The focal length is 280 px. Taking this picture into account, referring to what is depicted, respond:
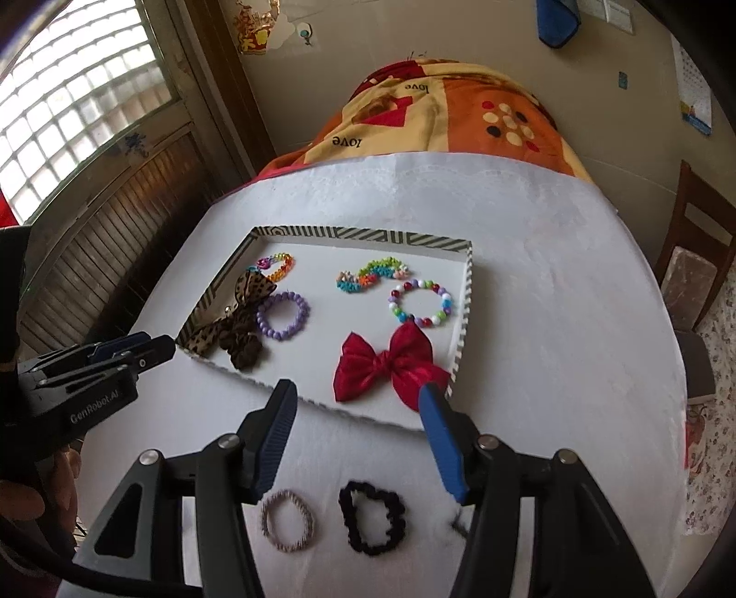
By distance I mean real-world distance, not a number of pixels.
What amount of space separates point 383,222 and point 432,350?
19.9 cm

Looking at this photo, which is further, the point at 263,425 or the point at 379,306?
the point at 379,306

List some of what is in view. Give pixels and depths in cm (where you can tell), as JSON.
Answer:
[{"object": "black scrunchie", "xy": [373, 517], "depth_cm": 19.5}, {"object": "leopard-print bow", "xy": [238, 316], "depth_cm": 33.1}, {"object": "red bow", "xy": [387, 363], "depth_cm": 25.7}, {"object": "striped-rim tray", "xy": [468, 294], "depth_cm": 27.0}, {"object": "multicolour bead bracelet", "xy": [421, 304]}, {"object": "purple bead bracelet", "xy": [283, 316]}]

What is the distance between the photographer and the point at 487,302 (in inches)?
11.73

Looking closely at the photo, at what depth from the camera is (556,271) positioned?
0.972 feet

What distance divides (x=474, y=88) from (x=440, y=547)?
0.743 metres

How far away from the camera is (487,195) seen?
350mm

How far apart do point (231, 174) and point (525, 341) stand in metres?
0.826

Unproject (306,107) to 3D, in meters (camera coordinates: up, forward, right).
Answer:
(0.582, 0.632, -0.139)

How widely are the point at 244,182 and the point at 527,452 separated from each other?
0.919 metres

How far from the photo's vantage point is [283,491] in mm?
216

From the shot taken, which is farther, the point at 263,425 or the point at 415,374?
the point at 415,374

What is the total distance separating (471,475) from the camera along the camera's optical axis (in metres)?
0.066

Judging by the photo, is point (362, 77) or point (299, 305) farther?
point (362, 77)

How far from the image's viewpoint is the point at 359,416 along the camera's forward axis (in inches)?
8.72

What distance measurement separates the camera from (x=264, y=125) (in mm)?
703

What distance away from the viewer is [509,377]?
0.800ft

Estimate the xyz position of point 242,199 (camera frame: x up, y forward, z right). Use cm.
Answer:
(22.5, 49.1, -22.2)
